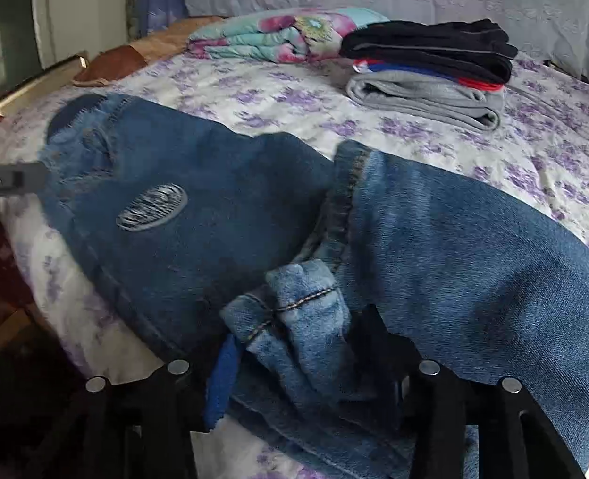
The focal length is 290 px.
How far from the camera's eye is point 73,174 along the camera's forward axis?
19.4cm

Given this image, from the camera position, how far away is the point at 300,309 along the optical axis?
0.095 meters

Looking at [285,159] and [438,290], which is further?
[285,159]

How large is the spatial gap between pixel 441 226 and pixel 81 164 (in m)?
0.272

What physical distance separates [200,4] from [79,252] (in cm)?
127.9

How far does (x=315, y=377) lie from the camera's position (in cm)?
9.3

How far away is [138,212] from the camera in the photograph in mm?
172

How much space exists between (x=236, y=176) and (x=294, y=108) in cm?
20.9

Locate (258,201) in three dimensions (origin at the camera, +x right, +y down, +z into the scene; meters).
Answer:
(-0.022, -0.023, 0.177)

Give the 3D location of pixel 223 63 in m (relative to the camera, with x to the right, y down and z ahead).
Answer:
(-0.165, -0.401, 0.562)

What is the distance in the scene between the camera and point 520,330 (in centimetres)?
8.7

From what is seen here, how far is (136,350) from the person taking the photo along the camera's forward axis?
5.35 inches

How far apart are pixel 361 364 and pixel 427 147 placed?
0.263m

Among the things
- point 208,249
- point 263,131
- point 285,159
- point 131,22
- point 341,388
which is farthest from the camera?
point 131,22

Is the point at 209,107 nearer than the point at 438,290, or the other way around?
the point at 438,290

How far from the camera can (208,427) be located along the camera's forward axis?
6.3 centimetres

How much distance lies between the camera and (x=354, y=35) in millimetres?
333

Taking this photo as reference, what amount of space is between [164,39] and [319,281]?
945 mm

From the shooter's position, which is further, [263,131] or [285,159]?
[263,131]

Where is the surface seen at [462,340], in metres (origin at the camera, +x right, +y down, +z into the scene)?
(0.066, 0.040, 0.096)

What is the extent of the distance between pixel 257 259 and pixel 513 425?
131 millimetres

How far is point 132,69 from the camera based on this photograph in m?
0.591

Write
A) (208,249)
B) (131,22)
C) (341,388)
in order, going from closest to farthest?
(341,388) < (208,249) < (131,22)
